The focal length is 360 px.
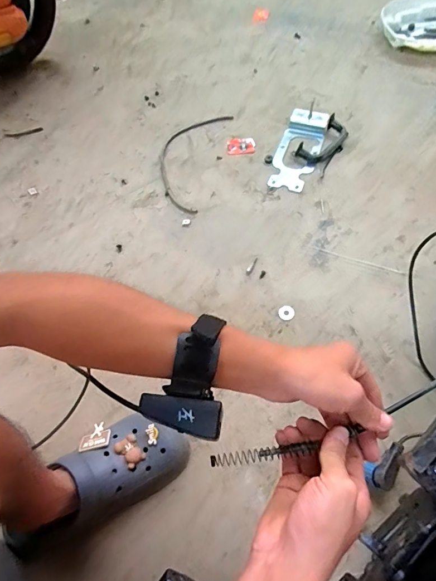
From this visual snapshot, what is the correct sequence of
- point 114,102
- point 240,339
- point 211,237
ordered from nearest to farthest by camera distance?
point 240,339 → point 211,237 → point 114,102

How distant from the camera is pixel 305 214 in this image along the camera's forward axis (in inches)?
31.03

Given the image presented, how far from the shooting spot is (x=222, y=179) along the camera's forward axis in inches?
34.09

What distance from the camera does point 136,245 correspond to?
2.548ft

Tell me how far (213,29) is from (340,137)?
62.1cm

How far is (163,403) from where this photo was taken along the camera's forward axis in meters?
0.308

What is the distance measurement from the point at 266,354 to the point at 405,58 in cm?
118.0

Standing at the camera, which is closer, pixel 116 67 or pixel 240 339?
pixel 240 339

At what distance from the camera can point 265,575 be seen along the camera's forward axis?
258mm

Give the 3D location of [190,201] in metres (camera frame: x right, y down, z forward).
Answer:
(-0.063, -0.204, 0.833)

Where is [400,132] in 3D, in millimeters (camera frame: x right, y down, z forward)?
(459, -398, 911)

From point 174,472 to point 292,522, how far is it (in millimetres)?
308

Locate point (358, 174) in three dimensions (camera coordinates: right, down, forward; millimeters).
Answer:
(329, -273, 848)

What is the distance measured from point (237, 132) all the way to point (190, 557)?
2.935 ft

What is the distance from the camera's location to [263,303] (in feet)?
2.280

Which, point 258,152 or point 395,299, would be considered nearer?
point 395,299

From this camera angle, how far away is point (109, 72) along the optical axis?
43.32 inches

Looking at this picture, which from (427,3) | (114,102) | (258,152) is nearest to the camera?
(258,152)

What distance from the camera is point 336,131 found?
0.901 m

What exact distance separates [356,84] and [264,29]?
403 millimetres

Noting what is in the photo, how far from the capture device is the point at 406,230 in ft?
2.492

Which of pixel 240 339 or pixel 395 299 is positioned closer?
pixel 240 339

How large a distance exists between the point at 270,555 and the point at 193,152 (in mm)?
849
